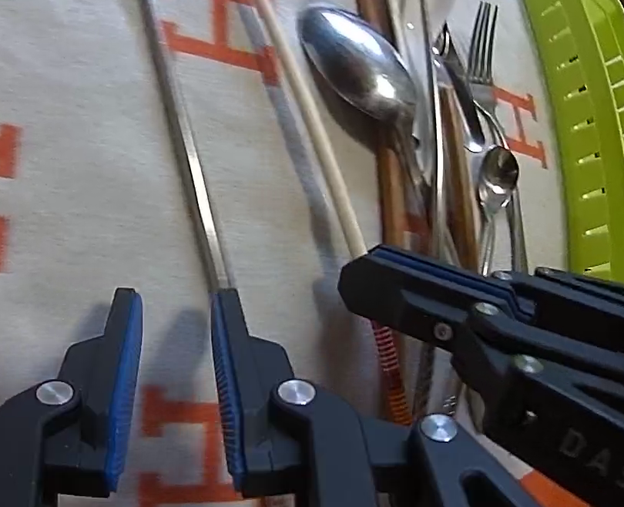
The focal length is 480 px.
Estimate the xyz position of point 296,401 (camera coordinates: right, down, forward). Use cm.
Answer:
(-0.1, 2.5, 7.8)

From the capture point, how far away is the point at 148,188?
0.431 feet

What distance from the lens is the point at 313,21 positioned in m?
0.167

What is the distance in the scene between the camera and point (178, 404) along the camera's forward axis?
13.0 cm

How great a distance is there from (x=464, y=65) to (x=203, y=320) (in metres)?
0.175

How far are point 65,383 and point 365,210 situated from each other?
0.397 ft

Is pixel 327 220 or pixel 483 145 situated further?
pixel 483 145

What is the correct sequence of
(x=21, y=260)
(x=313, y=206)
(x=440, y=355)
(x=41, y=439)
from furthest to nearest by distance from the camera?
(x=440, y=355)
(x=313, y=206)
(x=21, y=260)
(x=41, y=439)

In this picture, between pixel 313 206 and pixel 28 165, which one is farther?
pixel 313 206

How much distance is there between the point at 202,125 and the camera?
142mm

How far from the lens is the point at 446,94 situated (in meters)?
0.188

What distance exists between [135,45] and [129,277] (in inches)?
2.92

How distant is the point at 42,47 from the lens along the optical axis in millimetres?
117

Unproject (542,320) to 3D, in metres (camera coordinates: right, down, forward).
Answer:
(0.073, 0.023, 0.135)

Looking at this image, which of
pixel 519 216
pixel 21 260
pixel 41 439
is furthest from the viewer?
pixel 519 216

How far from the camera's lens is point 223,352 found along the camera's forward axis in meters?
0.093

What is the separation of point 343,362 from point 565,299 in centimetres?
7.6

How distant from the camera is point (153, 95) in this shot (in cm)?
13.5

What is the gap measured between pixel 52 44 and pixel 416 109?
5.35 inches

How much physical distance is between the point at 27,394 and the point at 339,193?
11.8cm

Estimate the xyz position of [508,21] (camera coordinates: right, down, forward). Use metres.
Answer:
(0.131, -0.131, 0.251)

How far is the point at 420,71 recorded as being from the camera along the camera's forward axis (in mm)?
186

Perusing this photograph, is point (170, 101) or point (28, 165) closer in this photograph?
point (28, 165)
